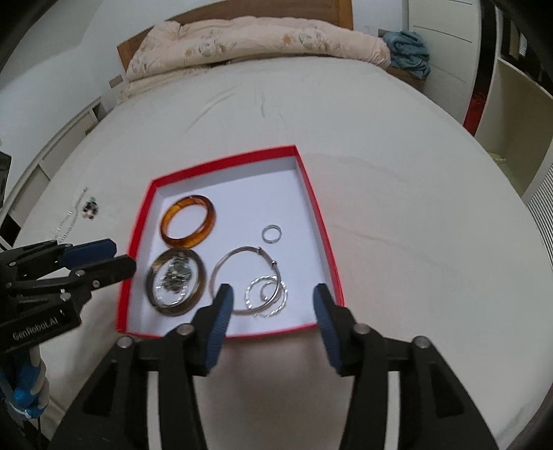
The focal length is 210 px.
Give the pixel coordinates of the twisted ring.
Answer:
(266,298)

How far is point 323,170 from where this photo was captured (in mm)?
279

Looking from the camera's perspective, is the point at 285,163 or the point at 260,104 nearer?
the point at 285,163

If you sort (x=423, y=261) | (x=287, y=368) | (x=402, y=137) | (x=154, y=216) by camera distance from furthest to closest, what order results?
(x=402, y=137) > (x=154, y=216) > (x=423, y=261) > (x=287, y=368)

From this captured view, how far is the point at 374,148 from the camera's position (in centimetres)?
30.3

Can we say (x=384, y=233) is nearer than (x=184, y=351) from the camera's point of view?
No

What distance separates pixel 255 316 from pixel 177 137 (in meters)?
0.419

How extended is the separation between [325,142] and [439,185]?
0.201m

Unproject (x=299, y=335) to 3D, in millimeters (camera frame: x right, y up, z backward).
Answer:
(21, -88, -164)

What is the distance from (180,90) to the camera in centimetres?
71.1

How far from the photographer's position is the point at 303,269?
195 mm

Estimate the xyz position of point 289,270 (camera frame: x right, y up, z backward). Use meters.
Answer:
(0.014, -0.036, -0.196)

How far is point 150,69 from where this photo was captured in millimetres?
882

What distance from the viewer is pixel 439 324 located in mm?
145

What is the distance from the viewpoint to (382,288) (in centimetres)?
17.8

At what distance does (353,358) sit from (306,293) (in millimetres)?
115

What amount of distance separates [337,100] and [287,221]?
0.395 meters

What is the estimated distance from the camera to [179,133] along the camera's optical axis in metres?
0.418
